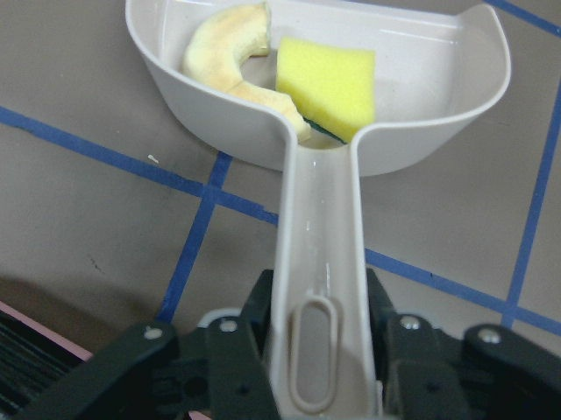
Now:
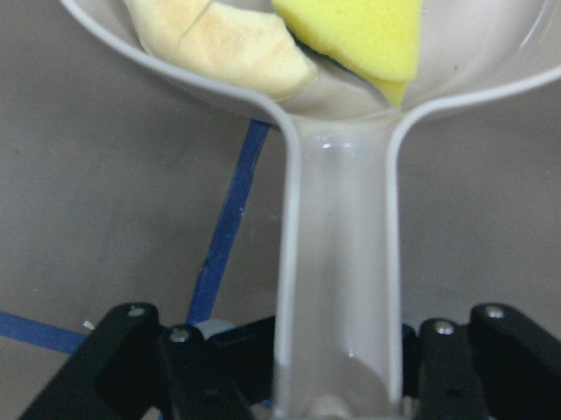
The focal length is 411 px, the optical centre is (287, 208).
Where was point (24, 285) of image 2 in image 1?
[118, 131]
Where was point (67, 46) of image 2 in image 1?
out of view
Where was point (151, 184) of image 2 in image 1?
hidden
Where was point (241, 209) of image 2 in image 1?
hidden
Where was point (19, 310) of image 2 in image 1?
[113, 146]
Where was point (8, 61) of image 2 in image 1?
out of view
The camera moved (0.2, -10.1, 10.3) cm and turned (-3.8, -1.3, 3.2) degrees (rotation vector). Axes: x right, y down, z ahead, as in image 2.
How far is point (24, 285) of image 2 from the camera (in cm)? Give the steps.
Same point in image 1: (118, 131)
Lens distortion: small
With the camera's turn undone = (118, 131) rotated by (3.8, 1.3, -3.2) degrees = (122, 113)
Shift in y = 113 - 285 = -172 px
Pixels from centre = 113 - 208 = -95 px
Depth = (focal length * move down - pixels from centre * move ahead) / shift = (411 * (-10.1) - (-95) * 10.3) / (-172) = (-4151.1 - (-978.5)) / (-172) = -3172.6 / (-172) = 18.4 cm
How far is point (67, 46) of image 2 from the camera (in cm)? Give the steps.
Same point in image 1: out of view, so can't triangulate
Depth by eye ≈ 19.7 cm
